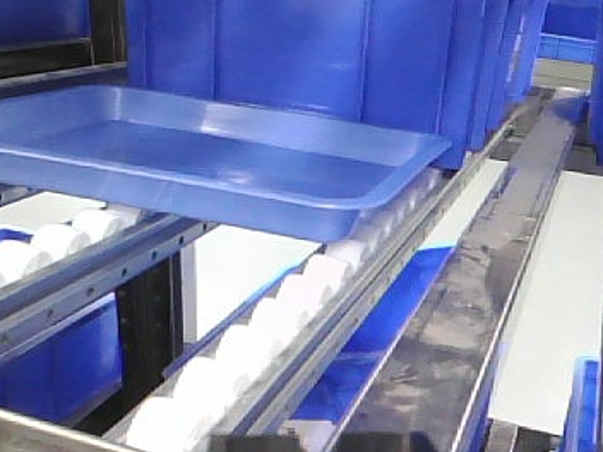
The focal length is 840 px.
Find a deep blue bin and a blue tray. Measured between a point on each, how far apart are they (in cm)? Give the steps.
Deep blue bin: pixel (369, 31), depth ≈ 68.7 cm
Blue tray: pixel (257, 168), depth ≈ 64.2 cm
Difference across the image ≈ 14.6 cm
Depth difference = 68.7 - 64.2 = 4.5 cm
Distance = √(difference across the image² + depth difference²) = √(14.6² + 4.5²) = 15.3 cm
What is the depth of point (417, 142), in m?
0.66
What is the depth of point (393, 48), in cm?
68.6
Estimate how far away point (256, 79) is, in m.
0.73
